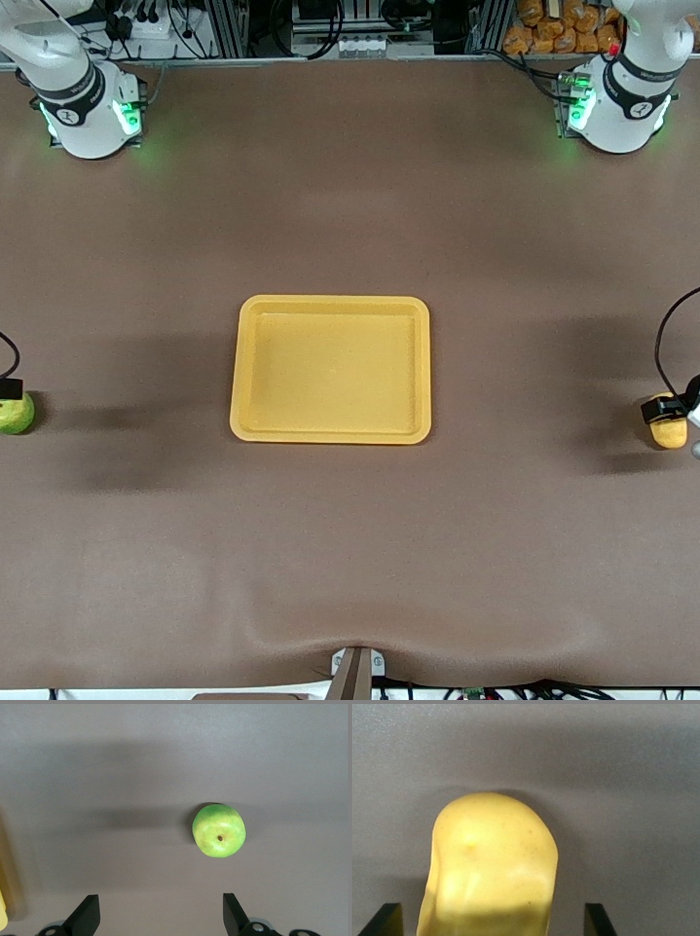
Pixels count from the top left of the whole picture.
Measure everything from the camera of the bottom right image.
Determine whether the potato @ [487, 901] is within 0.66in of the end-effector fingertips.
no

